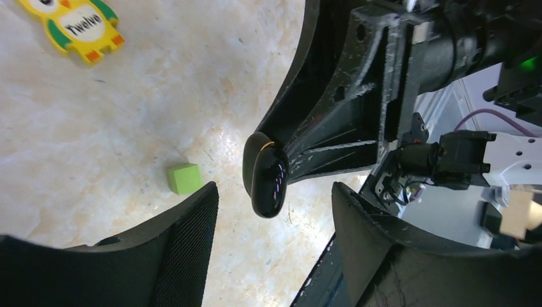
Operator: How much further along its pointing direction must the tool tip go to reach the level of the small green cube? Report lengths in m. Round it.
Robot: Roughly 0.08 metres.
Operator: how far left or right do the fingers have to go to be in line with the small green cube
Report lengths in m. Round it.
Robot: 0.09 metres left.
